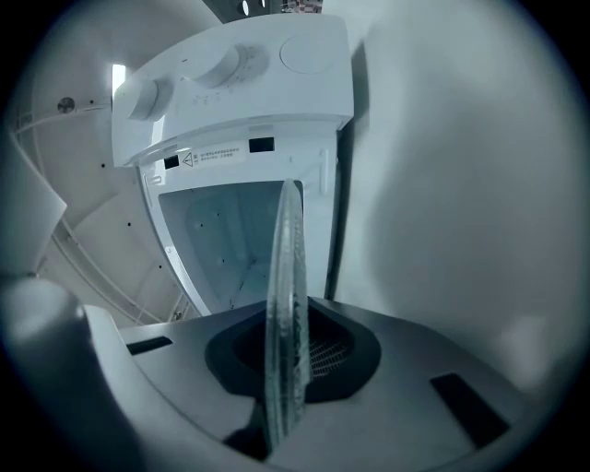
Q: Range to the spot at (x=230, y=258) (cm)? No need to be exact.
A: 35 centimetres
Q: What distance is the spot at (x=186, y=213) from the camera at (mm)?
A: 180 millimetres
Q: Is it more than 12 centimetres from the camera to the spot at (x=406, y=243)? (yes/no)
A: no
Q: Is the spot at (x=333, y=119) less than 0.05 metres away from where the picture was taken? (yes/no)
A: no
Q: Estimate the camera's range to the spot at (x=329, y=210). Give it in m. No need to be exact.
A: 0.13 metres
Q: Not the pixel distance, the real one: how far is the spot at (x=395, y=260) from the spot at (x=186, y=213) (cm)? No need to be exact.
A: 26 centimetres
